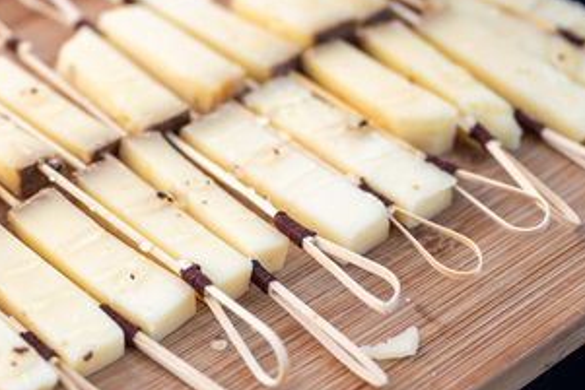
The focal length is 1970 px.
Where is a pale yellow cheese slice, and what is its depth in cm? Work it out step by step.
Pixel: (352, 146)
Endpoints: (253, 90), (449, 204)
Size in the image = √((449 - 253)² + (204 - 90)²) = 227 px
Physical size ≈ 6.2 cm
Depth = focal length · physical size / size in the image = 1970 · 6.2 / 227 = 53.8 cm
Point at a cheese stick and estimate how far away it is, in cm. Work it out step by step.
Pixel: (290, 177)
Endpoints: (199, 119), (383, 239)
Size in the image = √((383 - 199)² + (239 - 119)²) = 220 px
Physical size ≈ 5.8 cm
Depth = focal length · physical size / size in the image = 1970 · 5.8 / 220 = 51.9 cm
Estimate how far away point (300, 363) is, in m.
0.481
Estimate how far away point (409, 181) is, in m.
0.519
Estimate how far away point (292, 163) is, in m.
0.526
